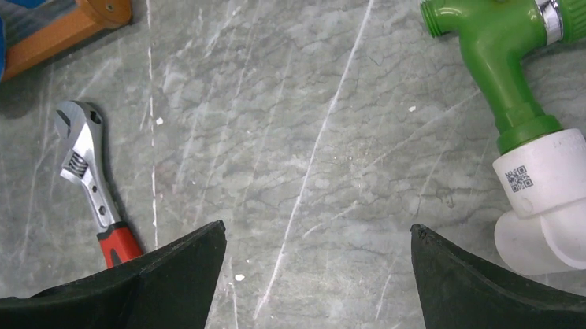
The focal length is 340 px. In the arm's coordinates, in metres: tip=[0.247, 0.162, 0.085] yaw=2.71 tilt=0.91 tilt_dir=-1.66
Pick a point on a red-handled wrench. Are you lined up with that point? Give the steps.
Red-handled wrench: at (87, 169)
Spot straight below the gripper: (367, 213)
Gap right in the picture ≈ -0.250 m
Gap up in the picture ≈ 0.031 m
Picture right, in the arm's axes = (cos(yaw), sin(yaw)) = (cos(2.71), sin(2.71)) = (-0.908, 0.418)
Picture up, in the arm's axes = (-sin(yaw), cos(yaw)) = (-0.418, -0.908)
Move = gap right · picture right + gap up · picture up = -0.250 · (-0.908, 0.418) + 0.031 · (-0.418, -0.908) = (0.214, -0.133) m
New position = tip + move = (0.247, 0.162) + (0.214, -0.133) = (0.461, 0.029) m
Length of the move = √(0.214² + (-0.133)²) = 0.252 m
Lined up (within 0.02 m)? 0.252 ≥ 0.02, so no
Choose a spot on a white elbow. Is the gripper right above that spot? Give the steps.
White elbow: at (554, 177)
Spot straight below the gripper: (367, 213)
Gap right in the picture ≈ 0.093 m
Gap up in the picture ≈ 0.022 m
Picture right, in the arm's axes = (cos(yaw), sin(yaw)) = (cos(2.71), sin(2.71)) = (-0.908, 0.418)
Picture up, in the arm's axes = (-sin(yaw), cos(yaw)) = (-0.418, -0.908)
Move = gap right · picture right + gap up · picture up = 0.093 · (-0.908, 0.418) + 0.022 · (-0.418, -0.908) = (-0.094, 0.019) m
New position = tip + move = (0.247, 0.162) + (-0.094, 0.019) = (0.153, 0.181) m
Length of the move = √((-0.094)² + 0.019²) = 0.096 m
Lined up (within 0.02 m)? 0.096 ≥ 0.02, so no
